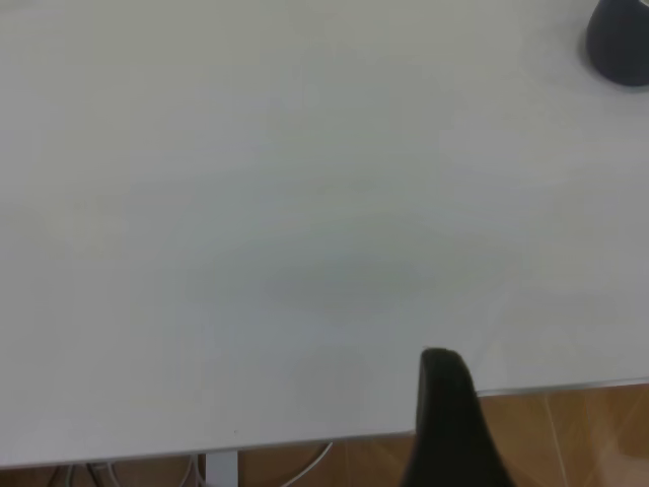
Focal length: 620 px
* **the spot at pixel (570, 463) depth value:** 131.2 cm
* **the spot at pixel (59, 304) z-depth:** 48.6 cm
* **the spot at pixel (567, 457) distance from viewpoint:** 131.8 cm
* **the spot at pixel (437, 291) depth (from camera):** 48.5 cm
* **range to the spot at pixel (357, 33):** 61.1 cm
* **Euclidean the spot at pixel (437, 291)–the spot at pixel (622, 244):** 15.5 cm
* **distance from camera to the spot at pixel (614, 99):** 57.0 cm
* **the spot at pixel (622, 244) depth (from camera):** 50.1 cm
